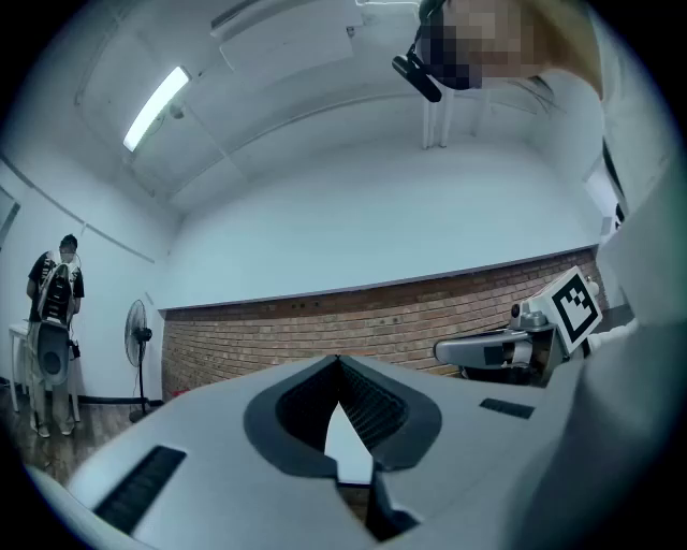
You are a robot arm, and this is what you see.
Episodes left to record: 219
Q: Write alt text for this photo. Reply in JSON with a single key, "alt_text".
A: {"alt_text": "Fisheye view from a gripper in a room with a white and brick wall, a standing fan, and a person wearing a backpack-like device on the left."}
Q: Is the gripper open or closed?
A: The gripper looks closed, with its finger tips meeting or nearly meeting.
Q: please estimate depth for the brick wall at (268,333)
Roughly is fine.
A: 1.2 metres
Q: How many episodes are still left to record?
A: There are 219 episodes left to record.
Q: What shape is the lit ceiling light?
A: A long, narrow strip
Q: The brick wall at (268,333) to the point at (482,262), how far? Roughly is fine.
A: 1.7 metres
